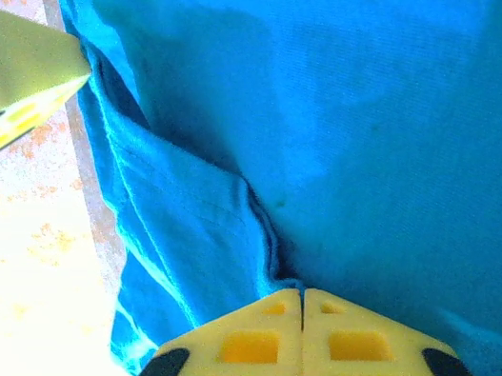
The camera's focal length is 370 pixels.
Identify whether the end effector should move up or down in the wrist image to point at the cloth @ 365,123.
[A] up
[B] down
=> [A] up
L/R offset to the cloth @ 365,123 from the tips?
=> right by 0.012 meters
How far ahead of the fingertips, along the gripper's axis, is the cloth @ 365,123?
=> 0.005 meters
